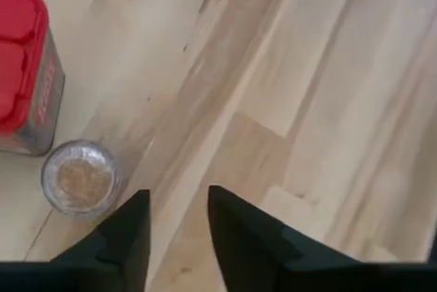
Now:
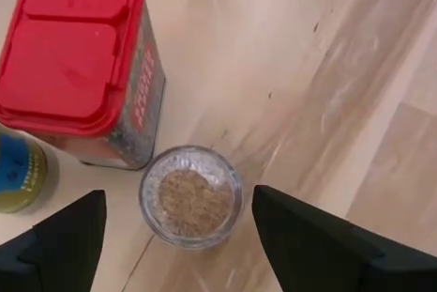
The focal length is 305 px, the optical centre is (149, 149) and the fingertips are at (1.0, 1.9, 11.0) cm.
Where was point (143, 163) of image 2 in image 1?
[44, 151]
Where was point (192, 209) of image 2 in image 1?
[82, 188]
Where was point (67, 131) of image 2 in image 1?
out of view
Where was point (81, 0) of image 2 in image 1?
out of view
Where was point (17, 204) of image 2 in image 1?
out of view
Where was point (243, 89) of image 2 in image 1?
[129, 92]
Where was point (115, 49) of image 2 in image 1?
[23, 65]
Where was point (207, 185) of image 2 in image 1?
[94, 171]
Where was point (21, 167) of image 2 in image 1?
out of view
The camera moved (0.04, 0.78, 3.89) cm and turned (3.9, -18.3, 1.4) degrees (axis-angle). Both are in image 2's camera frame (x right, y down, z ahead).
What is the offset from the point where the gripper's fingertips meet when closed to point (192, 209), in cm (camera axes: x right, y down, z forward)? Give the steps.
In image 1: (82, 188)
Lens distortion: small, but there's too little parallax to triangulate reliably
Estimated depth: about 10.5 cm
Right of the camera = (x - centre x) * depth / focal length = (192 - 149) * 10.5 / 305 = 1.5 cm
Down from the camera = (y - centre y) * depth / focal length = (209 - 149) * 10.5 / 305 = 2.1 cm
From the fingertips = (right, down, depth) - fingertips = (1.5, 2.1, 10.5) - (1.0, 1.9, 11.0) = (0.5, 0.2, -0.5) cm
Would the fingertips close on that exact spot? yes
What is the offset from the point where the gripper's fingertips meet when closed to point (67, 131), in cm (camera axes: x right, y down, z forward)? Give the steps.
In image 1: out of view, so can't triangulate
Estimated depth: about 9.8 cm
Right of the camera = (x - centre x) * depth / focal length = (67 - 149) * 9.8 / 305 = -2.6 cm
Down from the camera = (y - centre y) * depth / focal length = (131 - 149) * 9.8 / 305 = -0.6 cm
From the fingertips = (right, down, depth) - fingertips = (-2.6, -0.6, 9.8) - (1.0, 1.9, 11.0) = (-3.6, -2.5, -1.2) cm
Would the fingertips close on that exact spot? no
